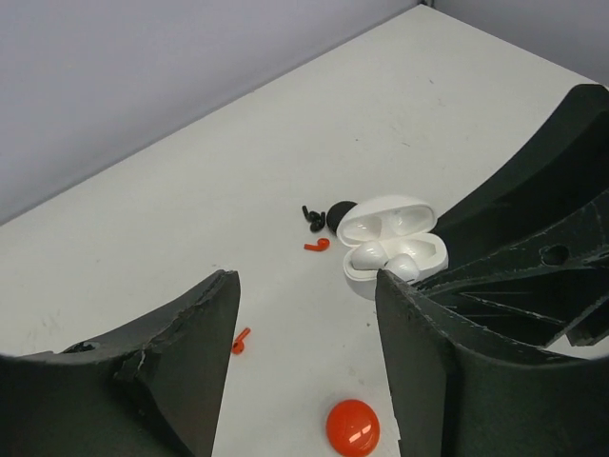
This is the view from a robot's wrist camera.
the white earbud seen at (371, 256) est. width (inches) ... 0.6
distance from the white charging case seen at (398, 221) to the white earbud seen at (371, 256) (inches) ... 0.9
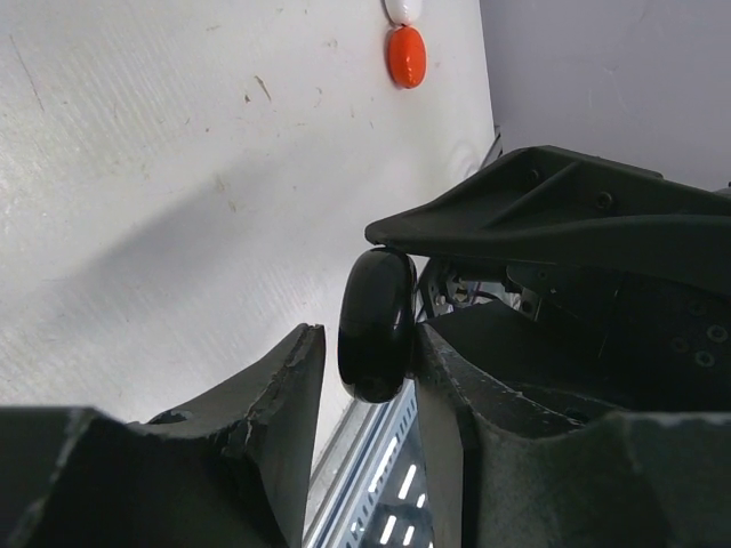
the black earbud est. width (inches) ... 0.9
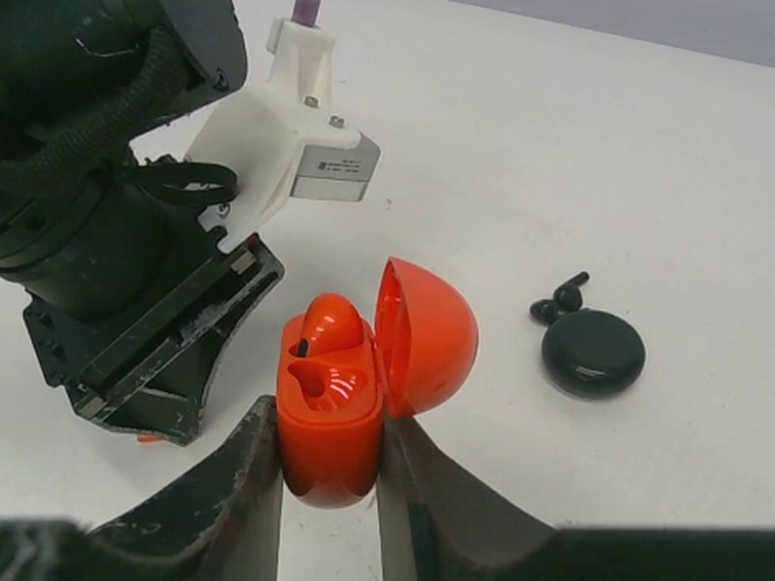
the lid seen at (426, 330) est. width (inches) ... 0.8
